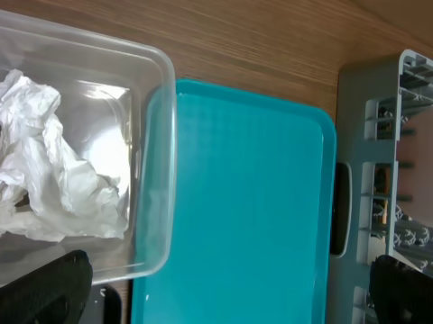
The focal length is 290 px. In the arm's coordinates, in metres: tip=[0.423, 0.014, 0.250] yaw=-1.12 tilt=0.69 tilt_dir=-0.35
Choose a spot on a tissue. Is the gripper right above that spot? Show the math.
Tissue: at (42, 181)
Where the gripper would land: (116, 197)
Error right in the image ≈ -0.060 m
Error up in the image ≈ 0.018 m
Image right, in the arm's axes = (cos(yaw), sin(yaw)) = (cos(-1.12), sin(-1.12)) = (0.436, -0.900)
Image up, in the arm's axes = (-sin(yaw), cos(yaw)) = (0.900, 0.436)
Move = error right * image right + error up * image up = -0.060 * (0.436, -0.900) + 0.018 * (0.900, 0.436) = (-0.010, 0.062) m
Goal = tip + move = (0.423, 0.014) + (-0.010, 0.062) = (0.413, 0.076) m
Length of the move = sqrt((-0.010)^2 + 0.062^2) = 0.063 m
Lined up (within 0.02 m)? 0.063 >= 0.02, so no
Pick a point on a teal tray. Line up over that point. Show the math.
Teal tray: at (249, 207)
Where the gripper would land: (116, 197)
Error right in the image ≈ 0.182 m
Error up in the image ≈ -0.027 m
Image right, in the arm's axes = (cos(yaw), sin(yaw)) = (cos(-1.12), sin(-1.12)) = (0.436, -0.900)
Image up, in the arm's axes = (-sin(yaw), cos(yaw)) = (0.900, 0.436)
Move = error right * image right + error up * image up = 0.182 * (0.436, -0.900) + (-0.027) * (0.900, 0.436) = (0.055, -0.176) m
Goal = tip + move = (0.423, 0.014) + (0.055, -0.176) = (0.478, -0.162) m
Length of the move = sqrt(0.055^2 + (-0.176)^2) = 0.184 m
Already lined up (within 0.02 m)? 0.184 >= 0.02, so no
